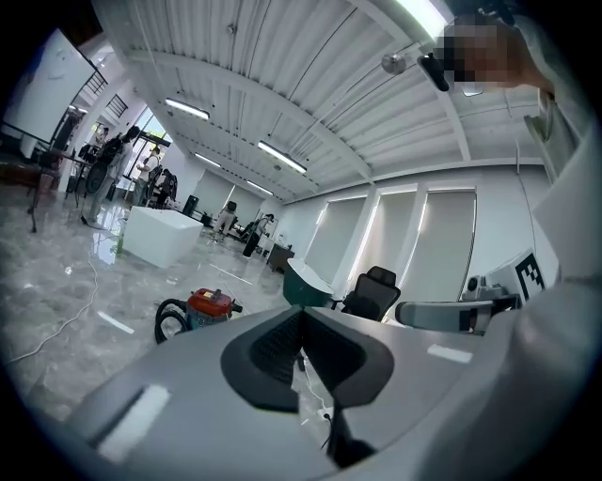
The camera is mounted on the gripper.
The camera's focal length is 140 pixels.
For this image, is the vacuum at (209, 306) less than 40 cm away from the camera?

No

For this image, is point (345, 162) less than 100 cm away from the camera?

No

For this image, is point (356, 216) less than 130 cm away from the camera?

No

